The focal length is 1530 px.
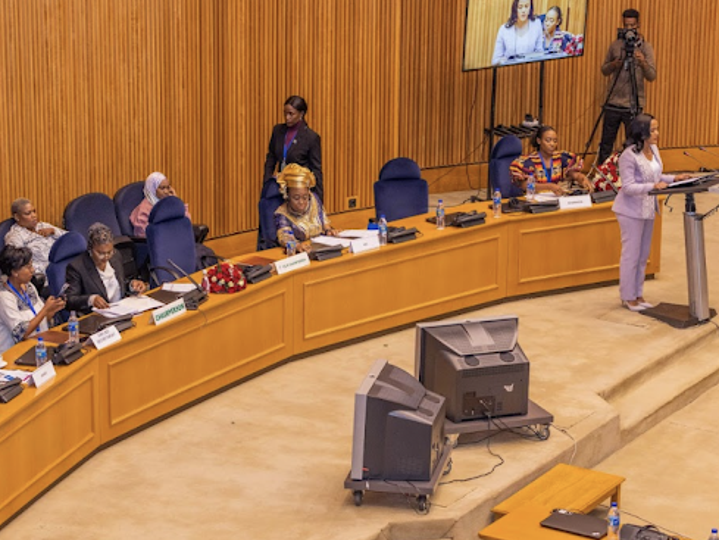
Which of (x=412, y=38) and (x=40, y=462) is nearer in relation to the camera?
(x=40, y=462)

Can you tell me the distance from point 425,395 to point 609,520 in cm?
151

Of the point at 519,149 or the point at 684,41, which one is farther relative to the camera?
the point at 684,41

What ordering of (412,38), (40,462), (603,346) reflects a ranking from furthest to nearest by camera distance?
(412,38)
(603,346)
(40,462)

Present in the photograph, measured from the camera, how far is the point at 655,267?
40.1 feet

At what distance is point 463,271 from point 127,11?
10.5 ft

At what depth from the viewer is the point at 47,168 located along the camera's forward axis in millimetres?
11052

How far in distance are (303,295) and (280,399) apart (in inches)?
37.0

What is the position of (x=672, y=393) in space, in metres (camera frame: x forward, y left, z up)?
(10.21, -2.07, -0.82)

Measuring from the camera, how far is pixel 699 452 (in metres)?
9.55

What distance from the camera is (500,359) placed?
8689 millimetres

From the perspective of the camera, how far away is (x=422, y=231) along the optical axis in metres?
11.1

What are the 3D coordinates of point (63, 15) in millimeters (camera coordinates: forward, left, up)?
(10969, 2129, 1834)

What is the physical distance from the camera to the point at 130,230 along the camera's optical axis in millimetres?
11368

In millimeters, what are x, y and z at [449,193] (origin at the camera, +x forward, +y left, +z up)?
(15020, -875, 747)

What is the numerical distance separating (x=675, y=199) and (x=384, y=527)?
7555mm

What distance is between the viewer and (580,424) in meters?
9.26

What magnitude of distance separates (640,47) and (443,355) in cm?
677

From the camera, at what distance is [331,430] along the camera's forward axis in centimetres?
912

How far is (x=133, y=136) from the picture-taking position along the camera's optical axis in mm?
11740

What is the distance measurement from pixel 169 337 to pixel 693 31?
8.13 metres

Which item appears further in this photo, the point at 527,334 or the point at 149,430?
the point at 527,334

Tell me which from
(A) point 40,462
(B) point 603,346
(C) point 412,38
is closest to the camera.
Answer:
(A) point 40,462
